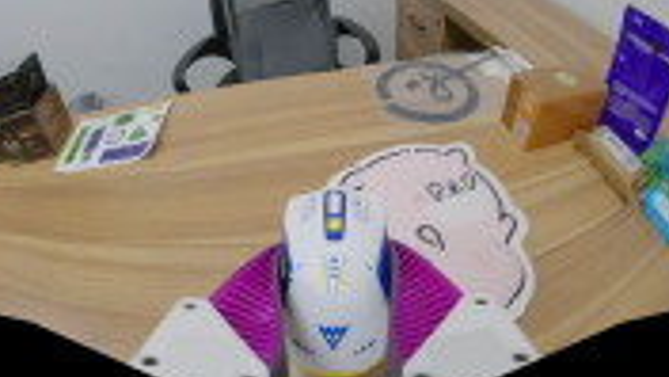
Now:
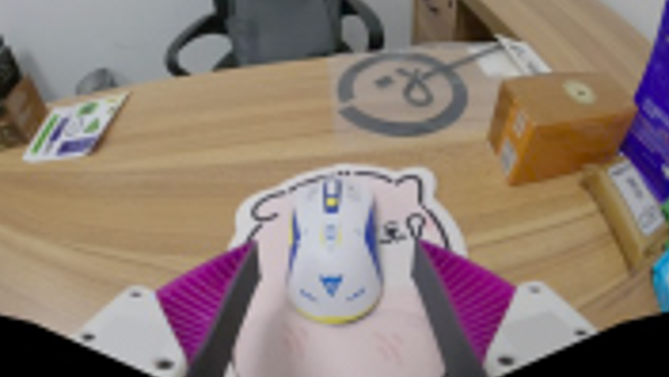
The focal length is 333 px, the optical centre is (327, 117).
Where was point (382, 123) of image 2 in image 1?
[420, 115]
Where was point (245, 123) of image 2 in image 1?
[305, 121]
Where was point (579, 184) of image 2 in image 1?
[573, 147]
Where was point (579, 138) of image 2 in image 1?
[570, 112]
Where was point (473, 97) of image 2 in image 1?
[483, 92]
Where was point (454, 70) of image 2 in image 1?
[463, 74]
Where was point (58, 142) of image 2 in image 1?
[98, 151]
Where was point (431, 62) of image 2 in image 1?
[444, 68]
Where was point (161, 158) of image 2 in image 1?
[231, 154]
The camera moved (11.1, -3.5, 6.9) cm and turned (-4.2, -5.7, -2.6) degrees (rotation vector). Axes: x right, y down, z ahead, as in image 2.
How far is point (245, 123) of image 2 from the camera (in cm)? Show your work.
Same point in image 1: (305, 121)
Lens distortion: small
Corrected for the turn = (305, 121) rotated by (4.2, 5.7, 2.6) degrees = (339, 96)
Shift in x = 339 − 245 = 94 px
Pixels from centre = 339 − 327 = 12 px
Depth = (focal length × move right − pixels from centre × move ahead) / shift = (333 × 11.1 − 12 × 6.9) / 94 = (3696.3 − 82.8) / 94 = 3613.5 / 94 = 38.4 cm
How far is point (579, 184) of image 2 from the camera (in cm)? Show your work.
Same point in image 1: (573, 147)
Lens distortion: too large to triangulate
Depth ≈ 25.5 cm
